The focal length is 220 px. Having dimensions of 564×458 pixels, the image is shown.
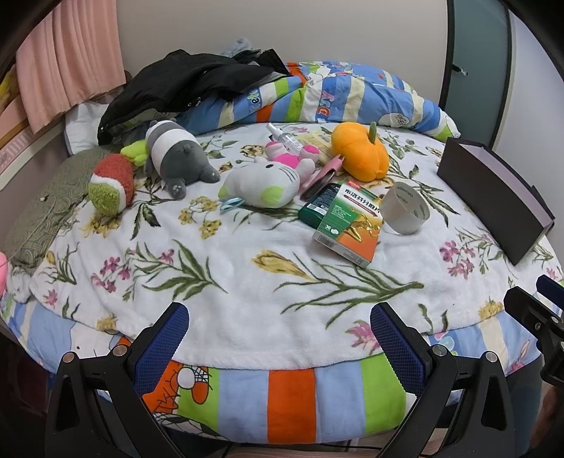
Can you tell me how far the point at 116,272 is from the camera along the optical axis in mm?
288

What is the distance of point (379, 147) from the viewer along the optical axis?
39.3cm

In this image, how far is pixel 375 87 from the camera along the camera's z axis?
1.868 feet

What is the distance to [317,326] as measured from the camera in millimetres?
230

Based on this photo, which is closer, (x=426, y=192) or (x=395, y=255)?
(x=395, y=255)

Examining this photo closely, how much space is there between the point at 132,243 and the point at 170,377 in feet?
0.813

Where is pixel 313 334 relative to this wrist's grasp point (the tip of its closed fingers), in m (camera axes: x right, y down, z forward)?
(0.037, 0.070, 0.093)

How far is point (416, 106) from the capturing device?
21.57 inches

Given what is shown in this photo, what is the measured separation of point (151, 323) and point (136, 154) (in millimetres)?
464

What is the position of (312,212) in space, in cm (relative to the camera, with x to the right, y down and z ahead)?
(4.9, -4.3, 33.0)

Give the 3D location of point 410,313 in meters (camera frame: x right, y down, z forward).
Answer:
(0.161, 0.090, 0.224)

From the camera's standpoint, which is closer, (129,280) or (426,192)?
(129,280)

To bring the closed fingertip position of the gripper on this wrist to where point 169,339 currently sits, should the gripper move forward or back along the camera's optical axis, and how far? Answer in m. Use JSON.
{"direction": "back", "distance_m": 0.048}

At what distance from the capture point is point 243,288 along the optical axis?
0.267 m

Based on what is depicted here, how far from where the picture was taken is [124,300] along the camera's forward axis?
0.257 m

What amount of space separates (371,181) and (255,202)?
0.826ft

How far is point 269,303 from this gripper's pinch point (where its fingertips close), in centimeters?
13.0

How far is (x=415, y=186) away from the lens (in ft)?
1.314

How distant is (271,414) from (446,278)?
29.5cm

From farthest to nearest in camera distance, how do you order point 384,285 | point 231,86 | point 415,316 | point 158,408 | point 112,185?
point 231,86 → point 112,185 → point 384,285 → point 415,316 → point 158,408

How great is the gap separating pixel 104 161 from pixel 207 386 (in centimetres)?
51.3

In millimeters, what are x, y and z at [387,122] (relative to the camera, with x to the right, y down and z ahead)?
(381, -419, 622)

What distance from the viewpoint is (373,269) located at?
0.276m

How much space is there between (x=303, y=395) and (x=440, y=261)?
0.278m

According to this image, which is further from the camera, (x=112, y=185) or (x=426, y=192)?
(x=426, y=192)

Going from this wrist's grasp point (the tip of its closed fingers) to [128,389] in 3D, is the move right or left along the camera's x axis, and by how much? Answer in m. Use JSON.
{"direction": "left", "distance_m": 0.047}

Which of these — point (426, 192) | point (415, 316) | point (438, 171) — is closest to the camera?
point (415, 316)
